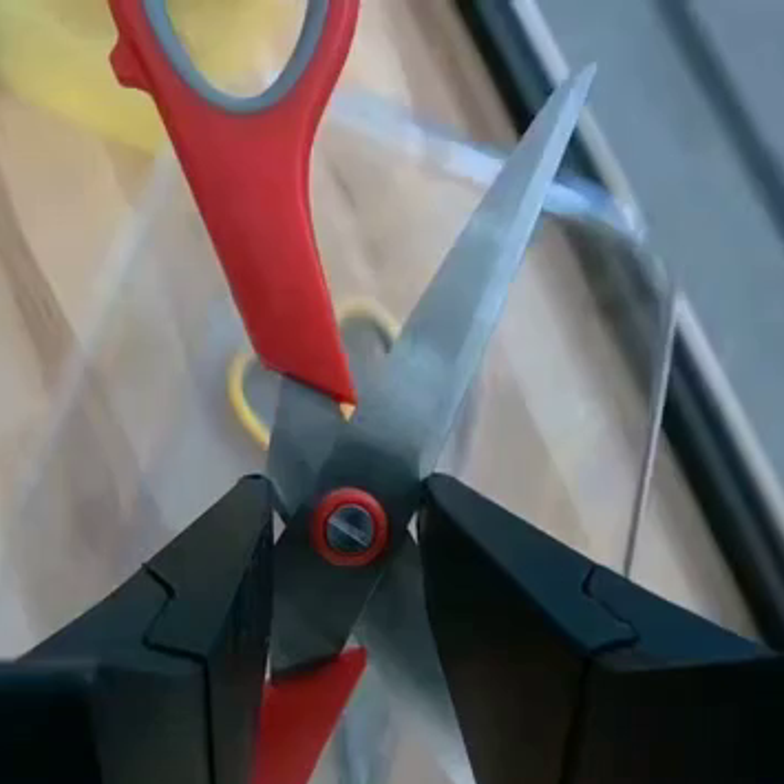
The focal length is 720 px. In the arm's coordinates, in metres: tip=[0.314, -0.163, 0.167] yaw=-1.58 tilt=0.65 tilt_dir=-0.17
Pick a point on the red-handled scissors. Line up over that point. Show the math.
Red-handled scissors: at (255, 199)
Where the gripper would land: (360, 516)
Offset right in the image ≈ -0.018 m
Offset up in the image ≈ 0.044 m
Image right, in the arm's axes = (cos(yaw), sin(yaw)) = (cos(-1.58), sin(-1.58)) = (-0.009, -1.000)
Image up, in the arm's axes = (-sin(yaw), cos(yaw)) = (1.000, -0.009)
Move = offset right × image right + offset up × image up = -0.018 × (-0.009, -1.000) + 0.044 × (1.000, -0.009) = (0.044, 0.018) m
Target = tip + move = (0.314, -0.163) + (0.044, 0.018) = (0.358, -0.145) m
Length of the move = √(0.044² + 0.018²) = 0.048 m
Already lined up (within 0.02 m)? 0.048 ≥ 0.02, so no
